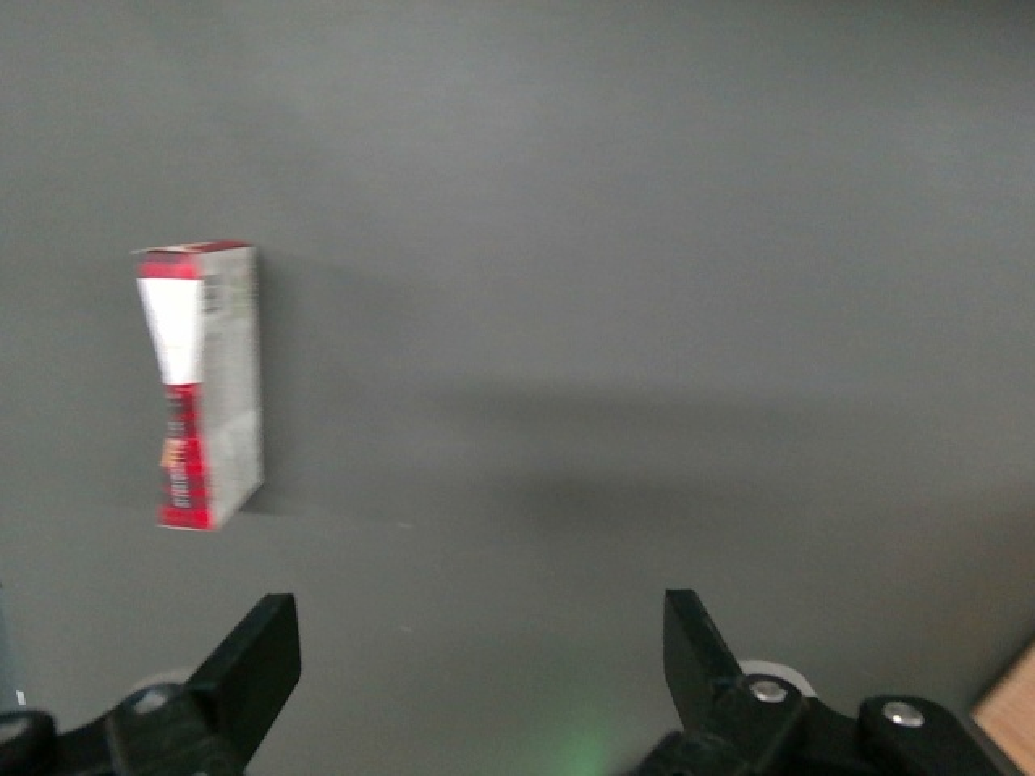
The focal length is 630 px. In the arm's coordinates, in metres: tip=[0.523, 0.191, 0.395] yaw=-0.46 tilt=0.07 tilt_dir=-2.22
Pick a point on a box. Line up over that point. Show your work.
Box: pixel (201, 383)
Where the gripper would land: (511, 350)
Error right in the image ~ -0.225 m
Error up in the image ~ -0.009 m
Image right, in the arm's axes = (cos(yaw), sin(yaw)) = (cos(-0.46), sin(-0.46)) = (0.896, -0.444)
Image up, in the arm's axes = (-sin(yaw), cos(yaw)) = (0.444, 0.896)
Move = error right * image right + error up * image up = -0.225 * (0.896, -0.444) + (-0.009) * (0.444, 0.896) = (-0.206, 0.092) m
Target = tip + move = (0.523, 0.191) + (-0.206, 0.092) = (0.317, 0.283) m
Length of the move = sqrt((-0.206)**2 + 0.092**2) = 0.226 m
Lined up before the move (within 0.02 m)? 0.226 >= 0.02, so no
